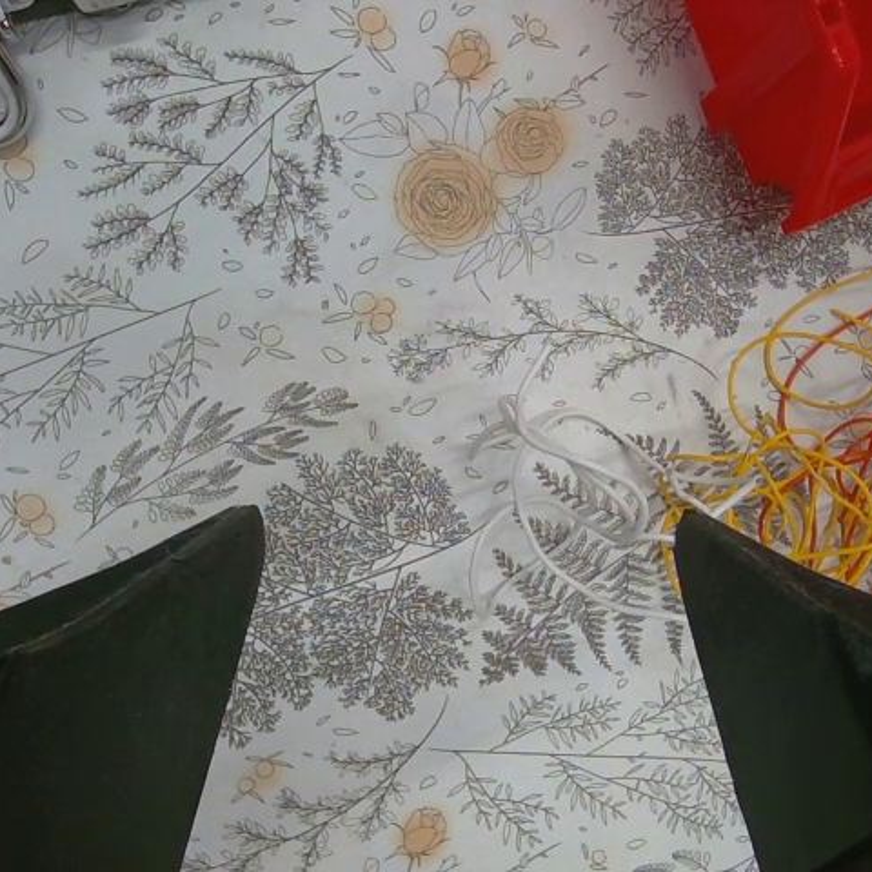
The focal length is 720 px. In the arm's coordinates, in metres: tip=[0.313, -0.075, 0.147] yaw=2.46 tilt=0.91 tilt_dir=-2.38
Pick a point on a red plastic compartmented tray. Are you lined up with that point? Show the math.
Red plastic compartmented tray: at (843, 99)
Going straight down, the gripper lands at: (421, 495)
Gap right in the picture ~ 0.126 m
Gap up in the picture ~ 0.128 m
Picture right, in the arm's axes = (cos(yaw), sin(yaw)) = (cos(2.46), sin(2.46)) = (-0.777, 0.630)
Picture up, in the arm's axes = (-sin(yaw), cos(yaw)) = (-0.630, -0.777)
Move = gap right * picture right + gap up * picture up = 0.126 * (-0.777, 0.630) + 0.128 * (-0.630, -0.777) = (-0.179, -0.020) m
Goal = tip + move = (0.313, -0.075) + (-0.179, -0.020) = (0.134, -0.095) m
Distance to move = sqrt((-0.179)**2 + (-0.020)**2) = 0.180 m
Lined up (within 0.02 m)? 0.180 >= 0.02, so no
